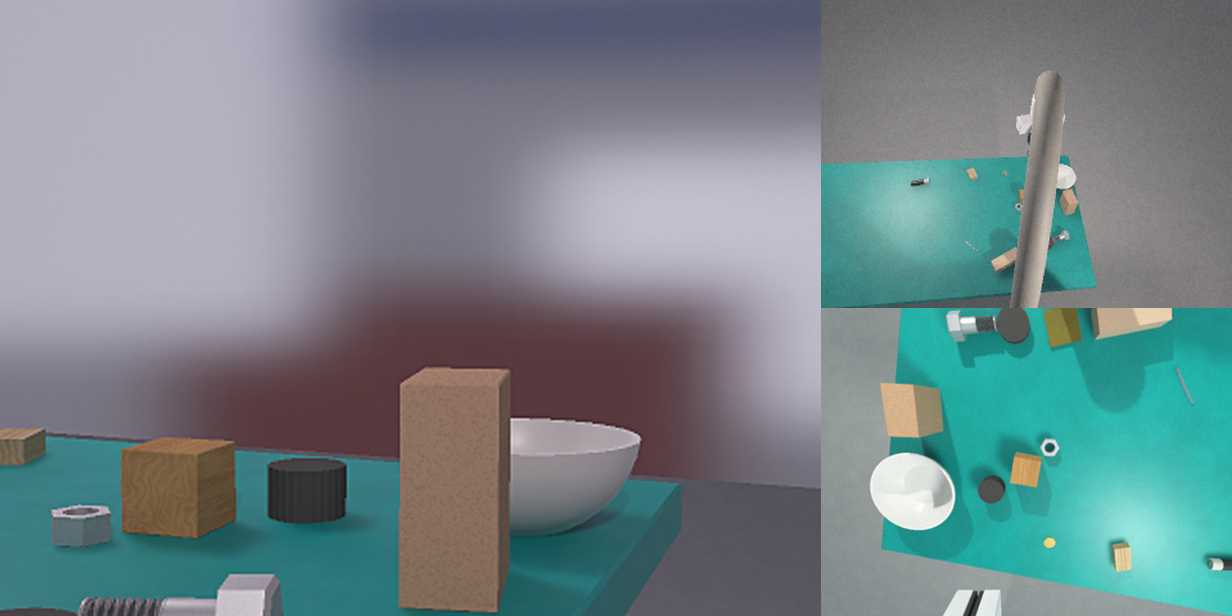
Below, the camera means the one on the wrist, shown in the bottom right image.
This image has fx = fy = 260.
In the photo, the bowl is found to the left of the gripper.
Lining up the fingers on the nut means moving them 4 centimetres to the right and 2 centimetres up.
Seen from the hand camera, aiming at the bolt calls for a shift up.
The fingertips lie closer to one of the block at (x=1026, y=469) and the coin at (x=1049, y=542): the block.
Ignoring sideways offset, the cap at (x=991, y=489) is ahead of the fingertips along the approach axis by 30 centimetres.
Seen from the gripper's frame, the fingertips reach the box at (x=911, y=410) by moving 13 centimetres to the left, 8 centimetres up and 24 centimetres forward.
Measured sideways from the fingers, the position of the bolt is 7 centimetres to the left.
